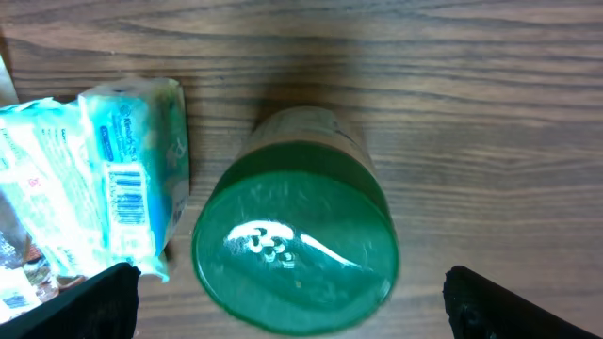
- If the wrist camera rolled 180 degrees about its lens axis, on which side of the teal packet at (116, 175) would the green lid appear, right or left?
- Left.
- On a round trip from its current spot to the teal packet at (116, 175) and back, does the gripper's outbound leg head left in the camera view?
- Yes.
